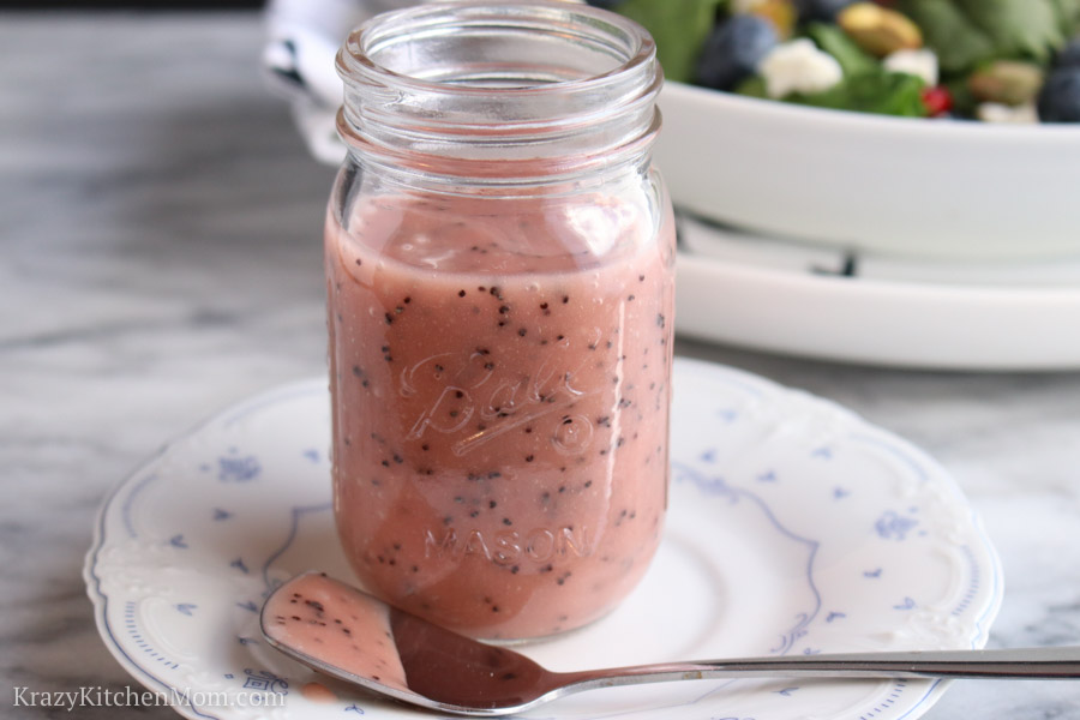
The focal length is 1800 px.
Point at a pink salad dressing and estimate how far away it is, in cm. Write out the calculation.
Position in the image: (499, 405)
Edges: (496, 199), (507, 635)
Size in pixels = √((507 - 496)² + (635 - 199)²) = 436 px
Actual size ≈ 7.7 cm
Distance from the camera = focal length · actual size / size in pixels = 1800 · 7.7 / 436 = 31.8 cm
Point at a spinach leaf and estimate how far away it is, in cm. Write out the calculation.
Position in the image: (871, 95)
Edges: (784, 99), (922, 94)
Size in pixels = √((922 - 784)² + (99 - 94)²) = 138 px
Actual size ≈ 3.3 cm
Distance from the camera = focal length · actual size / size in pixels = 1800 · 3.3 / 138 = 43.0 cm
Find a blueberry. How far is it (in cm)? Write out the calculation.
Position in the image: (735, 51)
Edges: (701, 83), (767, 21)
Size in pixels = √((767 - 701)² + (83 - 21)²) = 91 px
Actual size ≈ 2.3 cm
Distance from the camera = focal length · actual size / size in pixels = 1800 · 2.3 / 91 = 45.5 cm
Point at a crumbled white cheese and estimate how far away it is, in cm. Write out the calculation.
Position in the image: (798, 69)
Edges: (757, 71), (839, 67)
Size in pixels = √((839 - 757)² + (71 - 67)²) = 82 px
Actual size ≈ 2.0 cm
Distance from the camera = focal length · actual size / size in pixels = 1800 · 2.0 / 82 = 43.9 cm
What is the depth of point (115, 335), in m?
0.44
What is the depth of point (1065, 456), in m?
0.40
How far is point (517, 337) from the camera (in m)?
0.31
